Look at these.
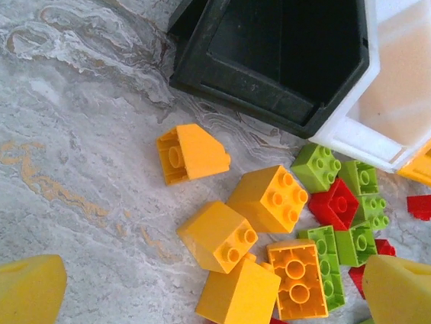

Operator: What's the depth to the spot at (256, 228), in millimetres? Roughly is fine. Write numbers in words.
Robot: Two hundred ten millimetres.
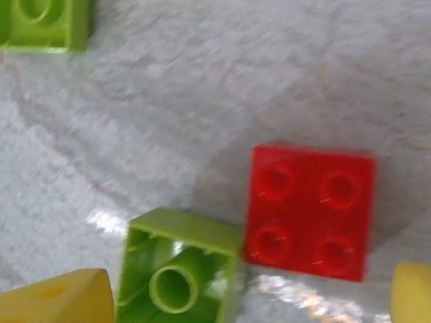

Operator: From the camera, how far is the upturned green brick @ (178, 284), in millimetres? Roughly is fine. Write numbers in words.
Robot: One hundred thirty-three millimetres.
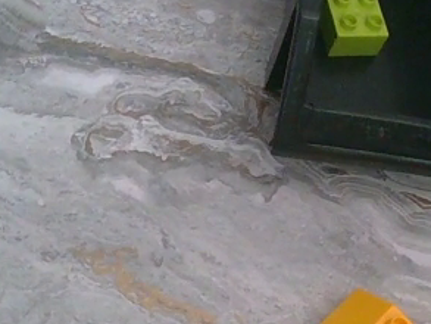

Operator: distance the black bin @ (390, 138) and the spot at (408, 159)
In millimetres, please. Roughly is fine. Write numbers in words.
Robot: Fifteen millimetres.
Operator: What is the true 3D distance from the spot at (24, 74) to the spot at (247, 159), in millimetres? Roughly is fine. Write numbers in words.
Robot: One hundred nineteen millimetres.
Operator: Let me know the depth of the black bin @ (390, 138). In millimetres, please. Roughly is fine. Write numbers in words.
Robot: Two hundred seventy-six millimetres.
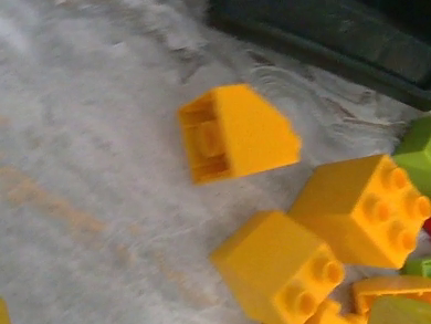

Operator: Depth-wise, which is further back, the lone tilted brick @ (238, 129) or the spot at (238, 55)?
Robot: The spot at (238, 55).
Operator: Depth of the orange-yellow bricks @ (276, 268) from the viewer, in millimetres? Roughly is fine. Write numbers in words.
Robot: One hundred fifty-eight millimetres.
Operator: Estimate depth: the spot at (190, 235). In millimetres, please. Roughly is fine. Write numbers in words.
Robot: One hundred sixty-nine millimetres.
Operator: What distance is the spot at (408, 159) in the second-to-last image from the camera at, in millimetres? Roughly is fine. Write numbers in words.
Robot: Two hundred eighty millimetres.
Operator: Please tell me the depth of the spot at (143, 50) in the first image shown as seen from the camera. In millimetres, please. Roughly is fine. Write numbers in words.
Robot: Two hundred one millimetres.
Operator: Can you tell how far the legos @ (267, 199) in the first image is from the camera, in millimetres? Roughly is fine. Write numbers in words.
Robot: One hundred eighty-five millimetres.
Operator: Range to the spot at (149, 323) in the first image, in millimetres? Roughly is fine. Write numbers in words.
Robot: One hundred sixty-nine millimetres.
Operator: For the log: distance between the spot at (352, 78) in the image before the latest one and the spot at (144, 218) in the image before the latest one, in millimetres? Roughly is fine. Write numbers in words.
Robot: One hundred forty-six millimetres.
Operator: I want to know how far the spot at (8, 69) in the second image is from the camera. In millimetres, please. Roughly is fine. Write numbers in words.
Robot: One hundred sixty-three millimetres.
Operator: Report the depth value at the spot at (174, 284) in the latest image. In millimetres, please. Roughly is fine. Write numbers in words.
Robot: One hundred sixty-three millimetres.
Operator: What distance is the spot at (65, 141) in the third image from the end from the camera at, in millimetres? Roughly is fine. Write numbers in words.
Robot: One hundred fifty-nine millimetres.
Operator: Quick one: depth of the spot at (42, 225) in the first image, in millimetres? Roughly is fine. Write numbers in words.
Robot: One hundred fifty millimetres.
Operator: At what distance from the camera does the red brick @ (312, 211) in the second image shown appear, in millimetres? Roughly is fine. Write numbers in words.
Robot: One hundred thirteen millimetres.
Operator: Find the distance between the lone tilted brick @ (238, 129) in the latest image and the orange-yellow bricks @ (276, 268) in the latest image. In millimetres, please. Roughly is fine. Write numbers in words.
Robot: Fifty-two millimetres.
